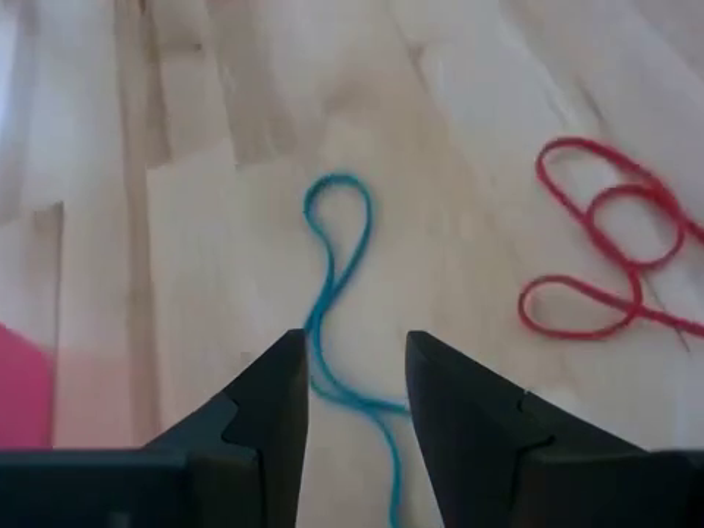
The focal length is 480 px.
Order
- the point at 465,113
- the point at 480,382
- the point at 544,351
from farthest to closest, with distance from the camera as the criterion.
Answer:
the point at 465,113
the point at 544,351
the point at 480,382

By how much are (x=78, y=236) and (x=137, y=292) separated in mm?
48

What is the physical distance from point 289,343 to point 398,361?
6.7 cm

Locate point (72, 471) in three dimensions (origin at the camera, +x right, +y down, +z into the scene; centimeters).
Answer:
(-2.1, 1.5, 3.3)

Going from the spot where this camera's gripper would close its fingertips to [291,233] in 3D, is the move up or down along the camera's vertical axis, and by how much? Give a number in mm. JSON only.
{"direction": "up", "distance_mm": 32}

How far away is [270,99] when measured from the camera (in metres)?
0.22

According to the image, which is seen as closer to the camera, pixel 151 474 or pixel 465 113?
pixel 151 474

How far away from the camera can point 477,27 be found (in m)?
0.22

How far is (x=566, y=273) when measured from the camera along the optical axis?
0.16 m

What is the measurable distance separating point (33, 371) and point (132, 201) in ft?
0.27

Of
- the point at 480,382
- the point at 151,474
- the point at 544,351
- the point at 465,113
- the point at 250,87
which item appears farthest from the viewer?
the point at 250,87

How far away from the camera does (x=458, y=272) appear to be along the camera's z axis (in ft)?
0.54

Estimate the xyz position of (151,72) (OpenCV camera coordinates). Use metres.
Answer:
(-0.108, -0.103, 0.247)

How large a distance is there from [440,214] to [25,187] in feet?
0.67

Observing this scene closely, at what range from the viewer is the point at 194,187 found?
205 mm

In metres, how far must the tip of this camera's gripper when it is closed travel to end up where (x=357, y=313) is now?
0.06

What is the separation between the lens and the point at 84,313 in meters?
0.19

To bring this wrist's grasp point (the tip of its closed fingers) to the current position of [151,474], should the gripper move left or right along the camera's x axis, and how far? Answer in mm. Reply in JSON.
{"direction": "left", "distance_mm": 16}

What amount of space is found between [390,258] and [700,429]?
10.0cm

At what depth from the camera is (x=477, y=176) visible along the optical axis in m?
0.18

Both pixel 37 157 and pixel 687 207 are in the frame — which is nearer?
pixel 687 207

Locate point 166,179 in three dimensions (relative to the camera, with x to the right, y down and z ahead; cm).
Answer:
(-8.5, -3.8, 21.1)

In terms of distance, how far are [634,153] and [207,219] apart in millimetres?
162

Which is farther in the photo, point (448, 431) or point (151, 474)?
point (448, 431)

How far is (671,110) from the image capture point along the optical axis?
0.587 ft

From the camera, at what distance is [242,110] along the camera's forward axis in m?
0.22

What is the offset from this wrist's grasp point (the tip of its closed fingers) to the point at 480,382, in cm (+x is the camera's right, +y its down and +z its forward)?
(2.0, 0.0, -2.9)
